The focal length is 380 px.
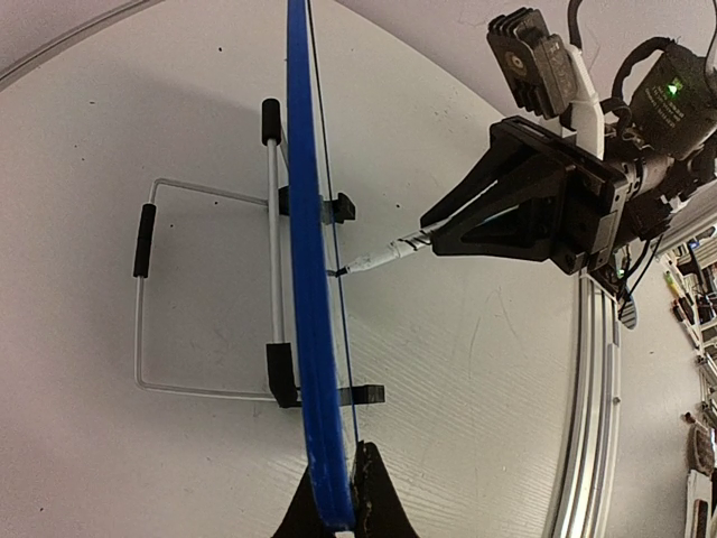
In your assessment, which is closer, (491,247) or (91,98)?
(491,247)

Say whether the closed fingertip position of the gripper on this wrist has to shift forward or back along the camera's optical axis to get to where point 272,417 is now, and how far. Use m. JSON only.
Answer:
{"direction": "forward", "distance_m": 0.153}

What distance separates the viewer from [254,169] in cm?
33.3

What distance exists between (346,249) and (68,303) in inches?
9.10

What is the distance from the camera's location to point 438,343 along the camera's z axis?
33.3 cm

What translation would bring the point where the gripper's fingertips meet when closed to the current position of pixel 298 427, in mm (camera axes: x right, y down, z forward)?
(-36, 65, 157)

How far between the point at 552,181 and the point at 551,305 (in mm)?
305

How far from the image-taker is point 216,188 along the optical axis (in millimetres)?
308

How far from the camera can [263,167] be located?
0.339m

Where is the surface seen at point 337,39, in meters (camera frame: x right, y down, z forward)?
(-0.017, -0.329, 0.501)

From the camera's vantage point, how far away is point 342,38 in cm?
50.8

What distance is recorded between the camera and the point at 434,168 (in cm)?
44.4

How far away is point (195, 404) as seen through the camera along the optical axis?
0.228 meters

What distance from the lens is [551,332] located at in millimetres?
409

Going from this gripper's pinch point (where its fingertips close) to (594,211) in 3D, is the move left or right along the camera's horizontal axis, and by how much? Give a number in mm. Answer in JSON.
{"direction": "right", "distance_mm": 135}

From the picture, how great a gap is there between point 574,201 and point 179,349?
0.266 m

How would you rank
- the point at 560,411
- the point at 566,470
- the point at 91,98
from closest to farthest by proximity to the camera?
the point at 91,98, the point at 566,470, the point at 560,411

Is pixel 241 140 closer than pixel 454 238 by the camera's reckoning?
No

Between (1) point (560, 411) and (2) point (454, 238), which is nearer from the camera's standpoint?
(2) point (454, 238)

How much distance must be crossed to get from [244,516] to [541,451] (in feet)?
0.965

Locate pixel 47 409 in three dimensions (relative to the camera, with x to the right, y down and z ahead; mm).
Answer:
(-195, 95, 181)

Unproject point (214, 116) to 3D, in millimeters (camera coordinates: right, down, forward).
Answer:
(-132, -143, 341)

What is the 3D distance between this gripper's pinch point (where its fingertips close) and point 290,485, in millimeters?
173

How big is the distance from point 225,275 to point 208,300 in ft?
0.082

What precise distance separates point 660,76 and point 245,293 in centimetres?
32.2

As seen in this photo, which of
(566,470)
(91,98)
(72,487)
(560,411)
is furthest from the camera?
(560,411)

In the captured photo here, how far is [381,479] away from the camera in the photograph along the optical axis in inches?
2.90
